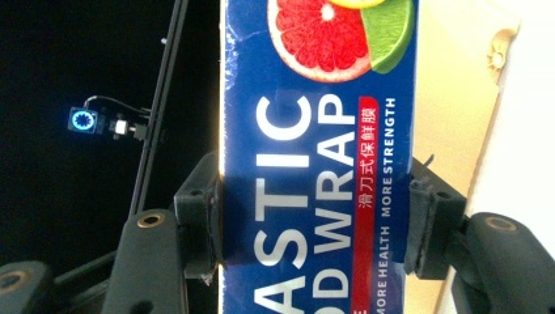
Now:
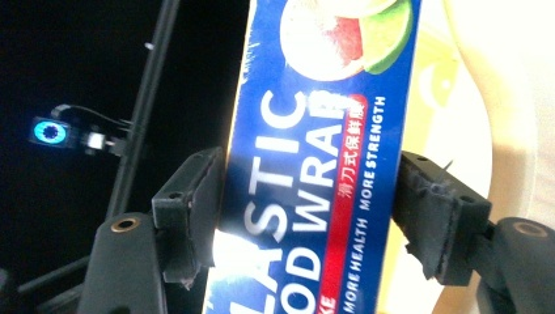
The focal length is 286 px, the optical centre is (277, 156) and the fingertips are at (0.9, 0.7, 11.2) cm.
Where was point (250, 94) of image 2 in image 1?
[240, 103]
